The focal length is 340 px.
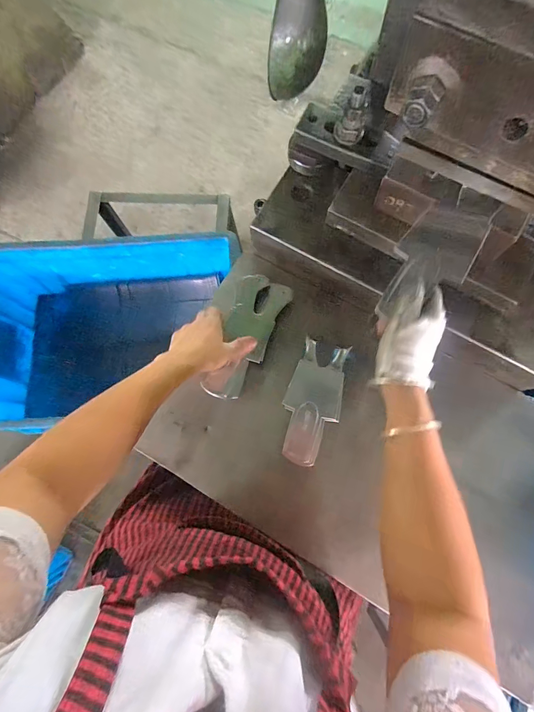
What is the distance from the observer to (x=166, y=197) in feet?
2.514

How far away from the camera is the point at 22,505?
28.2 cm

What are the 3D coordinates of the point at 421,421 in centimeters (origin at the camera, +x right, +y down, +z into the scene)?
(14.4, 6.2, 31.3)

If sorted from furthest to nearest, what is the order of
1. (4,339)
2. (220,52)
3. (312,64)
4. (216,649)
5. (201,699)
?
1. (220,52)
2. (4,339)
3. (312,64)
4. (216,649)
5. (201,699)

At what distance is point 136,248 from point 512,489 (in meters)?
0.667

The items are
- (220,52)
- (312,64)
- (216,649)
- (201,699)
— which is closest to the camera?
(201,699)

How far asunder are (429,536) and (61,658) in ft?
0.893

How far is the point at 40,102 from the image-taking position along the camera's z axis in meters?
1.575

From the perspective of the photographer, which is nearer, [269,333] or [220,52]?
[269,333]

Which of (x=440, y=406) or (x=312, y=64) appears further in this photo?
(x=312, y=64)

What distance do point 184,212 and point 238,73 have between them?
715 millimetres

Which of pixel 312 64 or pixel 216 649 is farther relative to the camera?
pixel 312 64

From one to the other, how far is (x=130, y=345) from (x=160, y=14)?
6.095 ft

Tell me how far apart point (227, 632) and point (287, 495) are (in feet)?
0.785

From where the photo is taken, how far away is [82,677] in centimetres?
17.1

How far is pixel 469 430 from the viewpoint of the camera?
18.52 inches

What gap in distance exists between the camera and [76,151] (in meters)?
1.527

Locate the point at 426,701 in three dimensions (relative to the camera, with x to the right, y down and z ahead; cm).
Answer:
(10.0, 21.8, 20.8)

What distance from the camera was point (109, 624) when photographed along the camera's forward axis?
0.207m

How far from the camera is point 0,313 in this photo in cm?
62.6

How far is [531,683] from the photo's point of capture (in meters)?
0.387

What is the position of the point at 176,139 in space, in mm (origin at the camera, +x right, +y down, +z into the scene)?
(-381, -904, 1454)

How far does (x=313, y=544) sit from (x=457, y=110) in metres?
0.486
